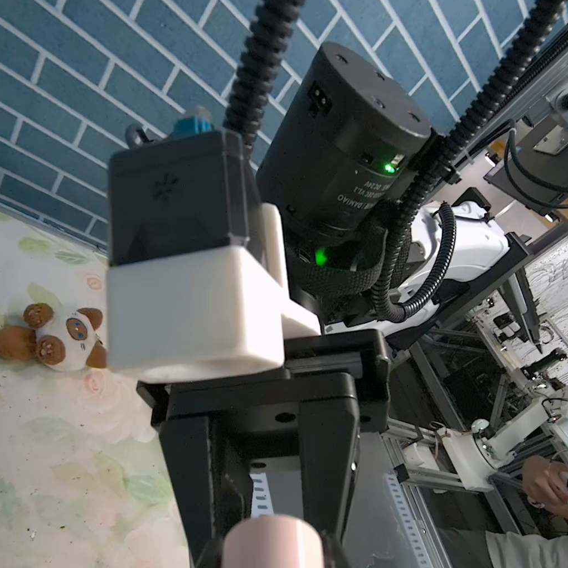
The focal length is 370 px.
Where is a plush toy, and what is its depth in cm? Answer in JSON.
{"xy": [58, 340], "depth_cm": 38.9}
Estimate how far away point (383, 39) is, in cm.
48.9
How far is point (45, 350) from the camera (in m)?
0.384
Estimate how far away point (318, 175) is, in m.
0.153
